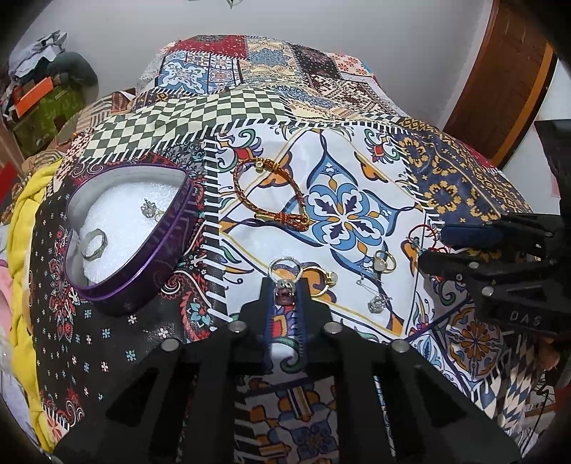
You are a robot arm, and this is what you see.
(1) What's the range from the camera to the patchwork bedspread near column 250, row 107? Roughly is fine.
Solution: about 20cm
(2) Say which is nearer to the lens: the surface at column 282, row 318 or the surface at column 282, row 241.
Solution: the surface at column 282, row 318
(3) What is the distance between the camera and the surface at column 239, row 274? Roughly is fine.
Solution: about 13cm
(4) how far away is the surface at column 277, row 141 from the camera in this shot
Roughly is fine.
Solution: about 18cm
(5) Judging by depth only, is the surface at column 367, row 102 nearer to the viewer than the surface at column 448, row 202? Return a boolean.
Solution: false
(6) Estimate, in the real 3D scene, the distance from the surface at column 448, row 202 to the surface at column 282, row 318. Roughly is fine.
Solution: about 20cm
(7) What is the depth value of the surface at column 471, row 235? Roughly is fine.
Solution: about 13cm
(8) The surface at column 277, row 141 is how far from the patchwork bedspread near column 250, row 107? Roughly is fine.
Solution: about 6cm
